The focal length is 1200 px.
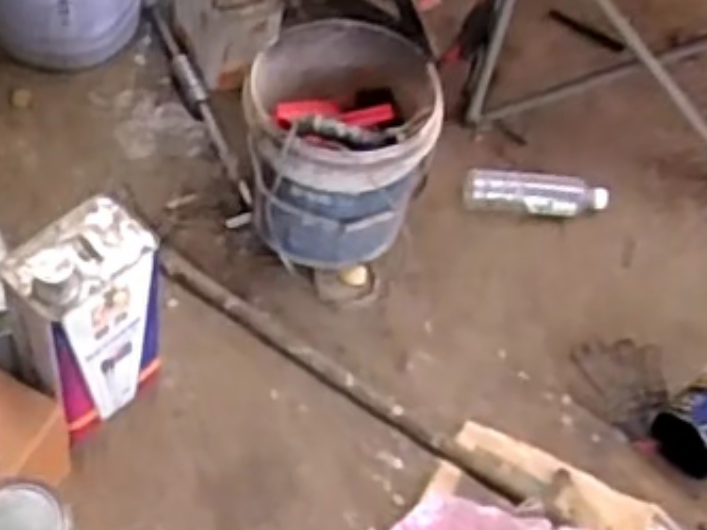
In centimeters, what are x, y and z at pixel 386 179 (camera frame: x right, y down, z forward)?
(4.0, -10.4, 146.3)

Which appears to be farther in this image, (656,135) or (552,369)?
(656,135)

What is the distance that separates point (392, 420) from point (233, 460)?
0.694 ft

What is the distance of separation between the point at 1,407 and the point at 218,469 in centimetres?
30.6

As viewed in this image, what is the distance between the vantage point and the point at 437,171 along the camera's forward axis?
67.67 inches

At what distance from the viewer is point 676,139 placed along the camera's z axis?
1857mm

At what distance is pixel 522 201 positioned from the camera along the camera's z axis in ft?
5.691

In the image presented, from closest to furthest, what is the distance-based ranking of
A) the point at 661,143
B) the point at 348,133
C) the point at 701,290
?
the point at 348,133
the point at 701,290
the point at 661,143

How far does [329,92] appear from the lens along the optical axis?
1.648 meters

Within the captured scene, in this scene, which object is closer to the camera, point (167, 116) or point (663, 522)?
point (663, 522)

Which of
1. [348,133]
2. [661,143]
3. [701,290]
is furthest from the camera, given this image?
[661,143]

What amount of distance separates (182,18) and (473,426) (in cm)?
74.6

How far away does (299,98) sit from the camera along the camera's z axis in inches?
65.96

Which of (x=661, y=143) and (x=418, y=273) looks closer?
(x=418, y=273)

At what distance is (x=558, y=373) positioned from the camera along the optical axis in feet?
5.307

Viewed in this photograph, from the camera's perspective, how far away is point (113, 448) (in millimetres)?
1502

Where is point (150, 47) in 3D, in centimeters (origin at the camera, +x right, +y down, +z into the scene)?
(-31.5, -33.7, 183.7)

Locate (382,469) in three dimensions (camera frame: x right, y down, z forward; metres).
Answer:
(0.036, 0.259, 1.521)

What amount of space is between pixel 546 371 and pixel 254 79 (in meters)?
0.539

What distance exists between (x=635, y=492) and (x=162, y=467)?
0.610 meters

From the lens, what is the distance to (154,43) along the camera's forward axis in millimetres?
1845

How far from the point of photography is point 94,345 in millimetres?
1340

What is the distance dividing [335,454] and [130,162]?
0.522 m
